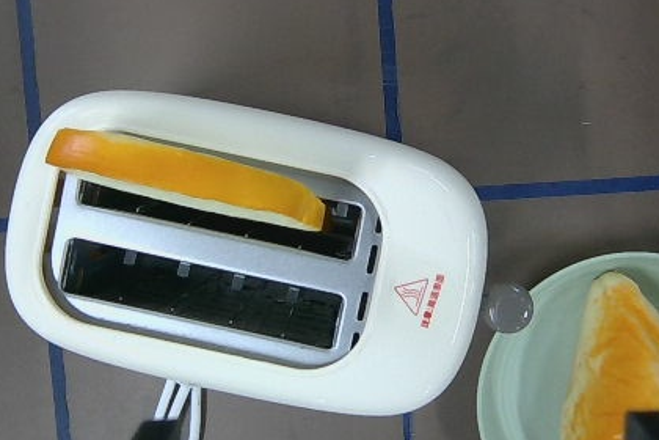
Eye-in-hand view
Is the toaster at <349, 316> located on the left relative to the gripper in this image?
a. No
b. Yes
b

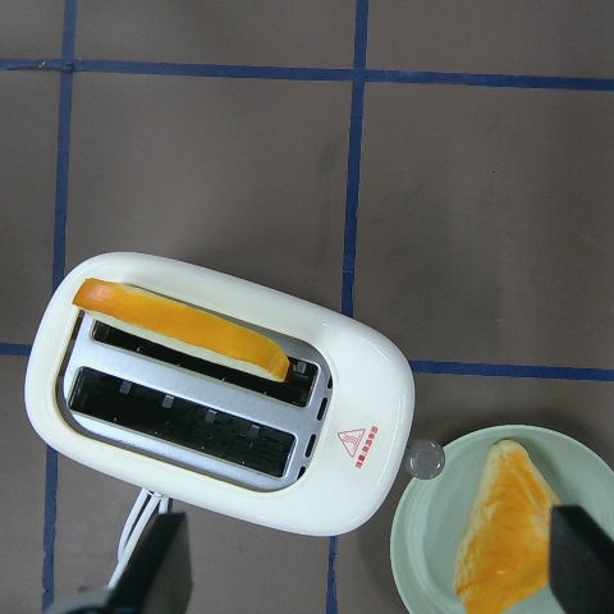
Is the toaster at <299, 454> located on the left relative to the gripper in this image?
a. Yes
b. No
a

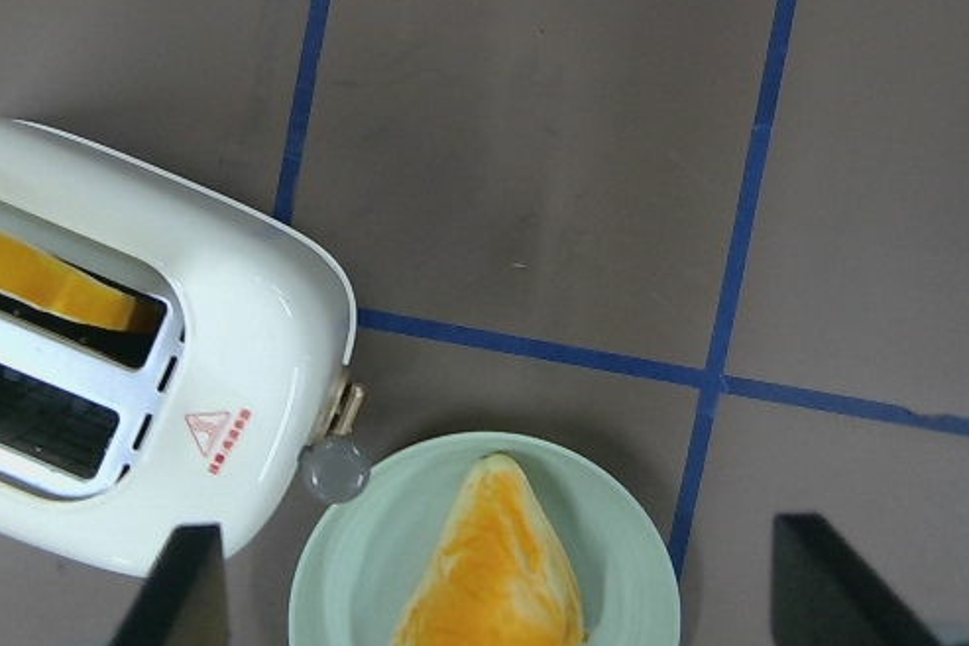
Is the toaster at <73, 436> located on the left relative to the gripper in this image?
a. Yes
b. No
a

